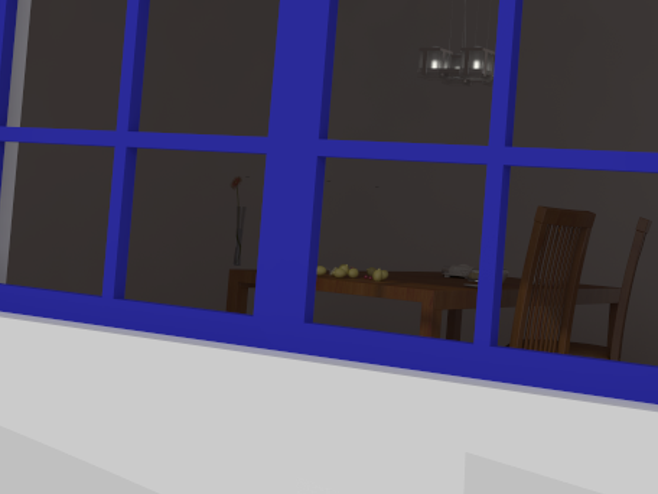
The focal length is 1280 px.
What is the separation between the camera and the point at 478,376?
84.9 inches

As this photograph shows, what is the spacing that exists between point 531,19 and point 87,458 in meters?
5.76

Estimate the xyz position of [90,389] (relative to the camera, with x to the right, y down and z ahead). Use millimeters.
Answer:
(-457, 272, 2541)

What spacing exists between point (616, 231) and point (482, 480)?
5.55m

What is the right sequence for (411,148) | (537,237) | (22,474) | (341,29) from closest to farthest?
(411,148) < (22,474) < (537,237) < (341,29)

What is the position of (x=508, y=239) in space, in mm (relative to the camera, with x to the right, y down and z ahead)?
(1101, -48, 7793)

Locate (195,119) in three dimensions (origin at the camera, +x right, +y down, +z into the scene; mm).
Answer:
(-773, -748, 7541)

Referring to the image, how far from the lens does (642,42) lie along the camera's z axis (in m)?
7.32

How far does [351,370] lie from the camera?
7.22 feet

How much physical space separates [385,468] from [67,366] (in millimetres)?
750

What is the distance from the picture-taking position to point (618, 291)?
5.83 m

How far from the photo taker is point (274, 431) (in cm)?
229

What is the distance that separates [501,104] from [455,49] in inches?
236

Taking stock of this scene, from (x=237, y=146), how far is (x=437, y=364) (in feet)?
1.94

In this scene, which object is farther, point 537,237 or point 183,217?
point 183,217

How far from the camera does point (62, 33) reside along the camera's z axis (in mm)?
6655

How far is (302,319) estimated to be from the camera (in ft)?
7.76

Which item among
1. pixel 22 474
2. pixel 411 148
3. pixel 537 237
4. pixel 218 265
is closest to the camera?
pixel 411 148

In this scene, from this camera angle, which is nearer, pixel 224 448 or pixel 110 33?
pixel 224 448

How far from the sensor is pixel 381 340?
2265mm

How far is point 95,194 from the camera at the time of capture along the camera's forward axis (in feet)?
22.8

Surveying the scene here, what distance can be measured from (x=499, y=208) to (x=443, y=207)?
5937mm

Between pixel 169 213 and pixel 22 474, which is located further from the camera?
pixel 169 213
